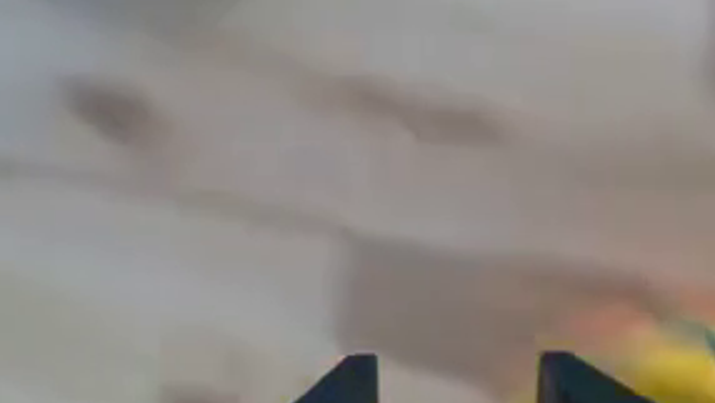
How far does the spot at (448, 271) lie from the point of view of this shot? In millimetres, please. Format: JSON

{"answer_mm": 260}

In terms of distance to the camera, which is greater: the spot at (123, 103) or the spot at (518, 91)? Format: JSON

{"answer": "spot at (123, 103)"}

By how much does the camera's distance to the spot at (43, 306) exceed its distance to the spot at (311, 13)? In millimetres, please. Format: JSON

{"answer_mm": 51}

